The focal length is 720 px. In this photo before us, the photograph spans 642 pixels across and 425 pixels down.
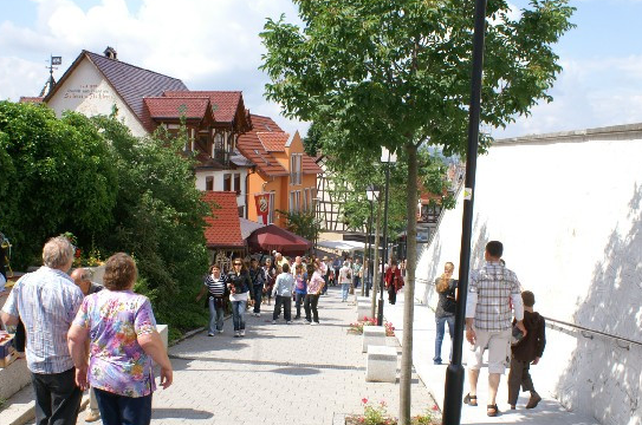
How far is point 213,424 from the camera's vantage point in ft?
24.1

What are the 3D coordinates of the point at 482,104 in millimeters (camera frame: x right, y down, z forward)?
(1652, -1104, 7404)

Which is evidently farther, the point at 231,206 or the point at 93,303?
the point at 231,206

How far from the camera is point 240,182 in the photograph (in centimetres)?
4054

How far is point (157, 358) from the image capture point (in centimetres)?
483

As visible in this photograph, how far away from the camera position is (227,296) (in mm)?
16343

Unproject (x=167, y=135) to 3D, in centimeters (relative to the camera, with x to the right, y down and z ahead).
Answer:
(-374, -188, 1736)

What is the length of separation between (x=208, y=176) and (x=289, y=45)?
1061 inches

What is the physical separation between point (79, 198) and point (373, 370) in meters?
5.80

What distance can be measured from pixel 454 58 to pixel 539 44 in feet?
2.93

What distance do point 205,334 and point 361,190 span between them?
13222 mm

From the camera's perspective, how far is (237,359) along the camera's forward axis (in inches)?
490

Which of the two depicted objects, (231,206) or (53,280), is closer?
(53,280)

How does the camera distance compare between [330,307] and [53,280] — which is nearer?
[53,280]

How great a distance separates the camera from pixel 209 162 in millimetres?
33057

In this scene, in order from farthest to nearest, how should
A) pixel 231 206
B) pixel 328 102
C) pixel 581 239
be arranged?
pixel 231 206 → pixel 581 239 → pixel 328 102

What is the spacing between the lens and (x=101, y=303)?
4.96 m

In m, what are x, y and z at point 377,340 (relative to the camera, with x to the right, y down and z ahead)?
(1.05, 2.39, 13.33)

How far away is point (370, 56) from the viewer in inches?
272

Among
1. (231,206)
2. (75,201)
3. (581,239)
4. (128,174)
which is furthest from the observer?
(231,206)

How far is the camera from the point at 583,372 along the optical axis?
306 inches

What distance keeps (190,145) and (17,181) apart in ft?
68.2

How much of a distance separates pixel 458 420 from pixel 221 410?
136 inches
